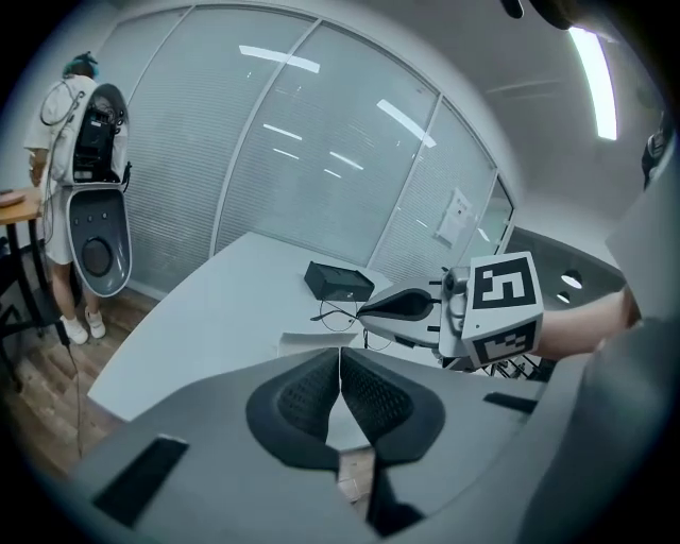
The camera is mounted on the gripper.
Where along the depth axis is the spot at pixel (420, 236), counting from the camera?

1.35 metres

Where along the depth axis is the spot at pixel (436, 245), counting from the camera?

1.45 metres

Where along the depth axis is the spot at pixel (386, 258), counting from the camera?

1.34 metres

